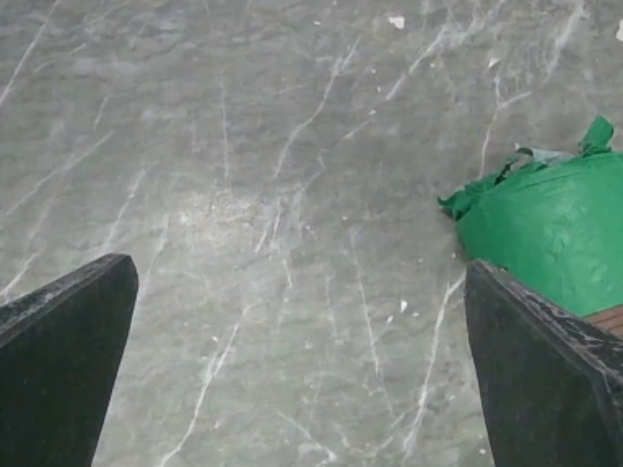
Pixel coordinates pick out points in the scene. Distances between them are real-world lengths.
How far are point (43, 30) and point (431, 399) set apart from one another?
15.66 inches

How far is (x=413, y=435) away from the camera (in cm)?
40.6

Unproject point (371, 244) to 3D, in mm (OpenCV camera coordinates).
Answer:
(41, 7, 439)

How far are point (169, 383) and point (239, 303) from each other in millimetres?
67

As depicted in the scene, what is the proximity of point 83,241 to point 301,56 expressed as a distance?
0.686 feet

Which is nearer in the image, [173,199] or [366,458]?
[366,458]

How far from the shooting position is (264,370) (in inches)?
16.43

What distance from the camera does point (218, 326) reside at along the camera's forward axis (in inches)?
16.76

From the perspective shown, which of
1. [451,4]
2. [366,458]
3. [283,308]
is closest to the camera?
[366,458]

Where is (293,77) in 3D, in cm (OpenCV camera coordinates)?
(-1.3, -11.8, 47.6)

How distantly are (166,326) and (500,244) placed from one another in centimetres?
22.0

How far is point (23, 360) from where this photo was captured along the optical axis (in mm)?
102

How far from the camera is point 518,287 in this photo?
128mm

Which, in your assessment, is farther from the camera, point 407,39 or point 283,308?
point 407,39

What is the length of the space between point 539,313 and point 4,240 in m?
0.416

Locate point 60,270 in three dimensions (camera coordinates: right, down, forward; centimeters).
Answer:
(-17.1, 2.5, 43.8)

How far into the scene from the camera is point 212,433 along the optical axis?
1.337 ft

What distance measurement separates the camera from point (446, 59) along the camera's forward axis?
479 millimetres

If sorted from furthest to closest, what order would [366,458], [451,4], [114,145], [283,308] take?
[451,4], [114,145], [283,308], [366,458]

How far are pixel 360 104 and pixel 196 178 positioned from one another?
0.132 meters

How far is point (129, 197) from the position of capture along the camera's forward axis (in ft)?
1.480

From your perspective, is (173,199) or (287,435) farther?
(173,199)

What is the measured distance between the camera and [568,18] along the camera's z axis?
0.488 meters
